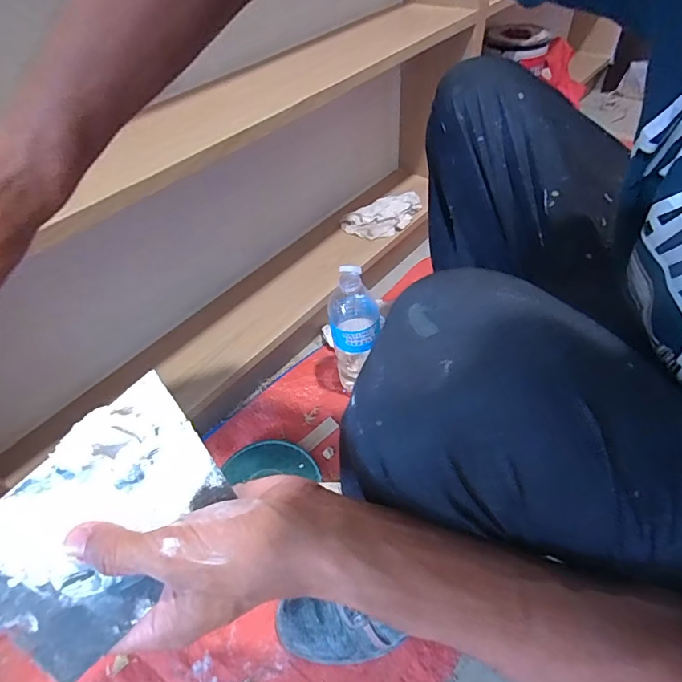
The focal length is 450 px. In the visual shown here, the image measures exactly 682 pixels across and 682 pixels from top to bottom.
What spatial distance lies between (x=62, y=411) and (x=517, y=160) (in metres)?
0.692

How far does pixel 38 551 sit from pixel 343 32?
2.760 feet

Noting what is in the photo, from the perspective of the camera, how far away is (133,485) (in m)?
0.237

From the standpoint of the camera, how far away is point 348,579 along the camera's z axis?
0.209 m

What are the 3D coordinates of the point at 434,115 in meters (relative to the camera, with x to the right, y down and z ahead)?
(0.110, -0.267, 0.531)

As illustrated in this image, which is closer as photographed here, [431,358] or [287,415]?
[431,358]

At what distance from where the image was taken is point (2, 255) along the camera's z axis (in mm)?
308

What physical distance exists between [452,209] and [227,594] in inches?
19.11

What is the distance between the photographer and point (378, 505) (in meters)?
0.248

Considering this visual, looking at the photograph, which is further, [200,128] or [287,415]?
[287,415]

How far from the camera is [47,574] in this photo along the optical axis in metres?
0.229

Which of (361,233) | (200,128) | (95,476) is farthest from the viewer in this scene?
(361,233)

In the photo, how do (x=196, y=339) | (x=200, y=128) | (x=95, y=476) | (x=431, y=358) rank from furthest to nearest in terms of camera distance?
(x=196, y=339), (x=200, y=128), (x=95, y=476), (x=431, y=358)

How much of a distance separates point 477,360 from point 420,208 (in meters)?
0.835

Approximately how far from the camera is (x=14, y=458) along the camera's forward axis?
0.618 metres

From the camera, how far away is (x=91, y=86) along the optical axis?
0.881ft

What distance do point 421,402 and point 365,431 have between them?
39 mm

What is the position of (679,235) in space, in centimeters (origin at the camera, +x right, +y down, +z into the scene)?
(19.2, -6.0, 25.5)

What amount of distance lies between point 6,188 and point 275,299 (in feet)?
1.765

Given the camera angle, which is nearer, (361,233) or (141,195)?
(141,195)

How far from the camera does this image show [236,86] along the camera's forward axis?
623 millimetres

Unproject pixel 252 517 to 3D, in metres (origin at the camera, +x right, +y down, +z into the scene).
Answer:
(-0.042, 0.084, 0.214)

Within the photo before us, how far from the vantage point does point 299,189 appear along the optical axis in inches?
38.46
